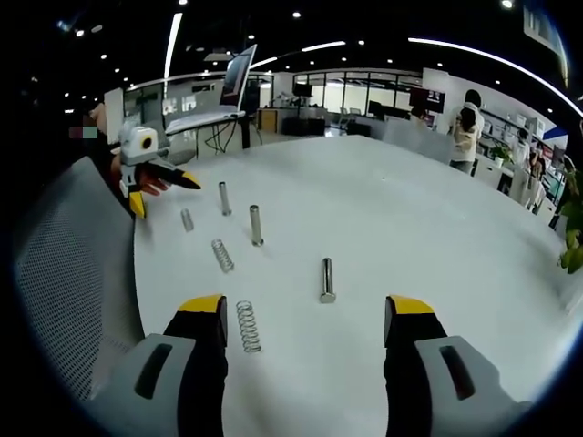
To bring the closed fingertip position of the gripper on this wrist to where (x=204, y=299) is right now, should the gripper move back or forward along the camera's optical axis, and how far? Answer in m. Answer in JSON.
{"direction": "back", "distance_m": 0.038}

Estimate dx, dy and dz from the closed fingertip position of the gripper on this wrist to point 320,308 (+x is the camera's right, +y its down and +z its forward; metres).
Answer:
(0.019, 0.036, 0.061)

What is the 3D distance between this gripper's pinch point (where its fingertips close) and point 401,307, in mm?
67

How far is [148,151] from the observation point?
0.851 feet

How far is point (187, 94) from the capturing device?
4.151 m

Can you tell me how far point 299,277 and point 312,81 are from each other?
6.572 meters

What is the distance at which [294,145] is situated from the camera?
803 mm

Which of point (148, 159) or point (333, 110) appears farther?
point (333, 110)

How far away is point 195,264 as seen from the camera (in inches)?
8.89

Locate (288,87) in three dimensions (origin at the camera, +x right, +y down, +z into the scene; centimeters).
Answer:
(-33.7, -413.5, 527.9)

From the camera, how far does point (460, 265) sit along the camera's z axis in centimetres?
22.7

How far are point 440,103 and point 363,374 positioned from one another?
4.404 meters

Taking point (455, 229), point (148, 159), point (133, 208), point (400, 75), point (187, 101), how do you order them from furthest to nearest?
point (187, 101) → point (400, 75) → point (455, 229) → point (148, 159) → point (133, 208)

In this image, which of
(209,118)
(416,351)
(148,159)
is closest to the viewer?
(416,351)

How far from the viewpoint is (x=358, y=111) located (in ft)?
15.798

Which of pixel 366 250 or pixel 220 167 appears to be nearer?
pixel 366 250

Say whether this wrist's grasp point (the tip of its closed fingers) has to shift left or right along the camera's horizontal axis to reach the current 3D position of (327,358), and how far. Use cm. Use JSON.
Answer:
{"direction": "right", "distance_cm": 2.2}

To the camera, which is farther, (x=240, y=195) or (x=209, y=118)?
(x=209, y=118)

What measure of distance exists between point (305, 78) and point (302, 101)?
122.6cm

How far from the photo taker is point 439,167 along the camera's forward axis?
73.4 centimetres

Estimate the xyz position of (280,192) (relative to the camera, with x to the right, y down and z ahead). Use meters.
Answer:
(-0.039, -0.048, 0.407)

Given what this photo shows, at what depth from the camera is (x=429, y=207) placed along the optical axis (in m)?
0.387

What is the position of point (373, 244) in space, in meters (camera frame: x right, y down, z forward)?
(0.114, 0.044, 0.275)

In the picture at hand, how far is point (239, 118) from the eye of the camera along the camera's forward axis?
1.780ft

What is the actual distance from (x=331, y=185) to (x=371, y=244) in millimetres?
214

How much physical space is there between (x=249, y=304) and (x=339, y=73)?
21.172 feet

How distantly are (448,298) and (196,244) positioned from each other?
367 mm
